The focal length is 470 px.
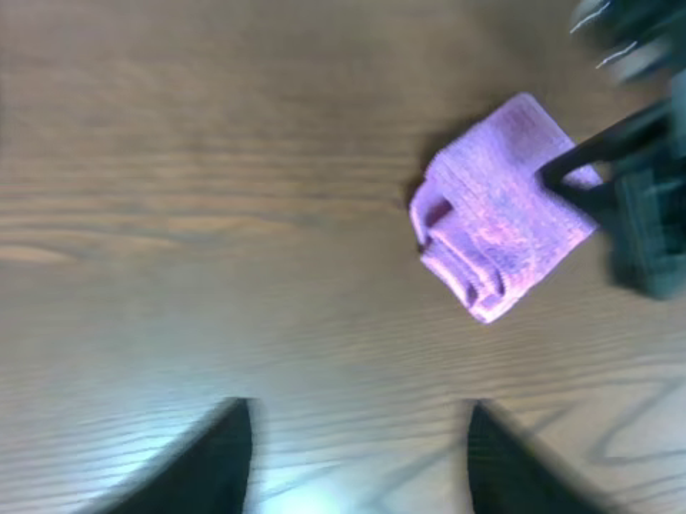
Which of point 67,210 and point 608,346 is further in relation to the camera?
point 608,346

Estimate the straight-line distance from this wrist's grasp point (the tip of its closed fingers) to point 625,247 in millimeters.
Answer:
161

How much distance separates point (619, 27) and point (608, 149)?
1.96 inches

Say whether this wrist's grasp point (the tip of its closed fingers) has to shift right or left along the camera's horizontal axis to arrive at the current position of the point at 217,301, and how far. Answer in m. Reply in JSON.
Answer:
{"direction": "left", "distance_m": 0.093}

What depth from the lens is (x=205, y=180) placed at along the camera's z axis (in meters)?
0.348

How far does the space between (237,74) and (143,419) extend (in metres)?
0.263

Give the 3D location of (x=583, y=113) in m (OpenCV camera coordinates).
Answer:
(0.219, -0.131, 0.414)

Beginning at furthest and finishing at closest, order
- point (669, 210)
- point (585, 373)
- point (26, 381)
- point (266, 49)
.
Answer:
point (585, 373) > point (266, 49) > point (26, 381) > point (669, 210)

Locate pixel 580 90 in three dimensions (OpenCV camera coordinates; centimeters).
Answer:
(21.7, -15.2, 41.6)

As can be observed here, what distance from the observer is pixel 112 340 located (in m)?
0.327

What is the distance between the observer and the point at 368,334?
1.180 ft

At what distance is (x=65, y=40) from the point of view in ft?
1.111

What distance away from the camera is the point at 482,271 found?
0.351 m

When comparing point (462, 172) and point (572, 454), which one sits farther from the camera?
point (572, 454)

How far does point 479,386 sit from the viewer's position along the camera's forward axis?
37.2 centimetres

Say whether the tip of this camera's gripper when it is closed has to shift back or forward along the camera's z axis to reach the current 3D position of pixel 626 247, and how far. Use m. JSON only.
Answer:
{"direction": "forward", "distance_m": 0.099}

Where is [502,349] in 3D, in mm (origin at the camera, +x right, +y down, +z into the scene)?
(131, 76, 378)

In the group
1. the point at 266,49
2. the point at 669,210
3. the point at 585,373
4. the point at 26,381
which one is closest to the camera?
the point at 669,210

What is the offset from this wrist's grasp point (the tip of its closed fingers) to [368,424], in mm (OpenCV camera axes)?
(18, 94, 258)

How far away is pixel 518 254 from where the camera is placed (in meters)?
0.343

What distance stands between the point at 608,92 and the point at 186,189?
0.383 m

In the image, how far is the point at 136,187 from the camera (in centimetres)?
33.9

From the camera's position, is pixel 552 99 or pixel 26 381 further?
pixel 552 99

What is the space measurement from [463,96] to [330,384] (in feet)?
0.863

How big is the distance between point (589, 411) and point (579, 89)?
0.287m

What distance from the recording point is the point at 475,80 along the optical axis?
397mm

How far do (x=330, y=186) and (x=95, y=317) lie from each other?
194mm
